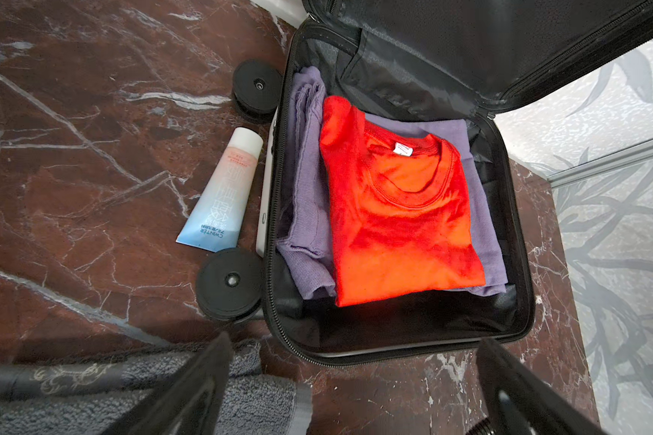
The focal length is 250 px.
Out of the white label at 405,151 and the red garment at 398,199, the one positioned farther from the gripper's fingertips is the white label.
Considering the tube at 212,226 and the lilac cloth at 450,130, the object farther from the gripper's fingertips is the lilac cloth.
